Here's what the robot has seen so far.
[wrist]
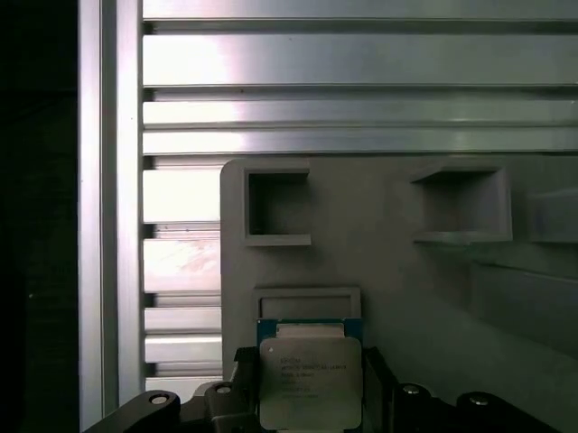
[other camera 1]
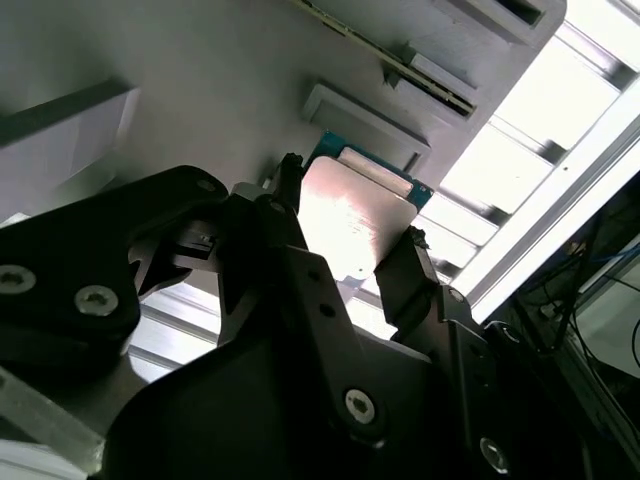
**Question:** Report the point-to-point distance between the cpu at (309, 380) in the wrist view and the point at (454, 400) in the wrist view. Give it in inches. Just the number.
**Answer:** 4.3

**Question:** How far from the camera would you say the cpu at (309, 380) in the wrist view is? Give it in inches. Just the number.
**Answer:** 5.7

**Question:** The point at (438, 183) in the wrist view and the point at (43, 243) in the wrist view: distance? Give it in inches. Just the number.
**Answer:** 45.3

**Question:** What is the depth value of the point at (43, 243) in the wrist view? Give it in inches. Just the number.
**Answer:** 40.6

